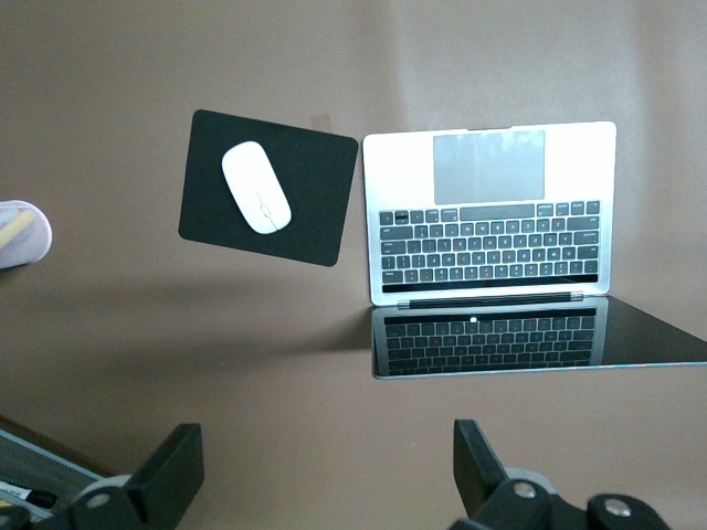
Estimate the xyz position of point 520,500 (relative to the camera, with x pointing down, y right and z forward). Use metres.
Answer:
(0.054, 0.039, 0.100)

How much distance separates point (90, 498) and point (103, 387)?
1.853 feet

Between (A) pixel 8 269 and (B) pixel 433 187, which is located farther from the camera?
(A) pixel 8 269

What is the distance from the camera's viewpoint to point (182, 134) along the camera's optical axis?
526 mm

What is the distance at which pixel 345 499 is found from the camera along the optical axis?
0.598 m

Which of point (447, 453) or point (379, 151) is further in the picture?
point (447, 453)

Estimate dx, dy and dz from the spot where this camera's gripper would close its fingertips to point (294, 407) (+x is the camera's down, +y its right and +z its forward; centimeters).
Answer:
(12.5, -7.4, 41.4)

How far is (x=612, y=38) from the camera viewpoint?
1.627 feet

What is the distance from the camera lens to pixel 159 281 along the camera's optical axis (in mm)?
556

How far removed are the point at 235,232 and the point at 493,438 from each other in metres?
0.439

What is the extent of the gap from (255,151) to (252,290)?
0.573 feet

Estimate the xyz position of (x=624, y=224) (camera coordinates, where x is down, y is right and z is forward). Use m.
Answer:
(-0.056, 0.334, 0.529)

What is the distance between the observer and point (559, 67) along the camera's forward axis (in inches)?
19.78

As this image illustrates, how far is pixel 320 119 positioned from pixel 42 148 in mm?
353

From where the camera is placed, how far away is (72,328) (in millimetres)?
569

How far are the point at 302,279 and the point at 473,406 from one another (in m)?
0.284

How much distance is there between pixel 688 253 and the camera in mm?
533

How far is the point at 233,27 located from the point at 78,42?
189mm

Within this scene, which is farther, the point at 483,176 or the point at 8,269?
the point at 8,269

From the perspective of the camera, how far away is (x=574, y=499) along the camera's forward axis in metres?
0.588

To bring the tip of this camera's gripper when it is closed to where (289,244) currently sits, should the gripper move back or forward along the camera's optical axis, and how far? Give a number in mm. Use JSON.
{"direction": "forward", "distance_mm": 379}

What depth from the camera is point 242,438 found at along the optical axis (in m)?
0.587

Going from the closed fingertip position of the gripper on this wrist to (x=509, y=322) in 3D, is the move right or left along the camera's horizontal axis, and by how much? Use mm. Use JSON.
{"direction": "right", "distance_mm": 176}

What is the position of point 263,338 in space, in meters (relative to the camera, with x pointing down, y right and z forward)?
(0.090, -0.123, 0.564)

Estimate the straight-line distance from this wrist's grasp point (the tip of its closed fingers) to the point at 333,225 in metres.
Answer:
0.392
